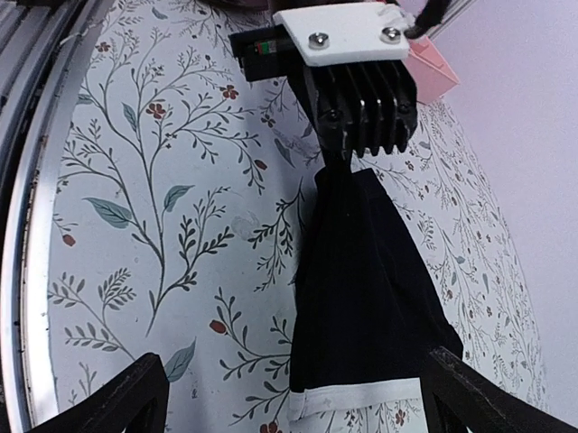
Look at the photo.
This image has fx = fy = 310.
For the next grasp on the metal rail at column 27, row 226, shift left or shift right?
left
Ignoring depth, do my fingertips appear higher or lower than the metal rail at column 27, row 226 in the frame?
lower
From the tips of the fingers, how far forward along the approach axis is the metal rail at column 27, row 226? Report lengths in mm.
approx. 57 millimeters
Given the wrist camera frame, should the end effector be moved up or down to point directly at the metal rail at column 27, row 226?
up
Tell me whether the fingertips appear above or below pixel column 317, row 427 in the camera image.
above
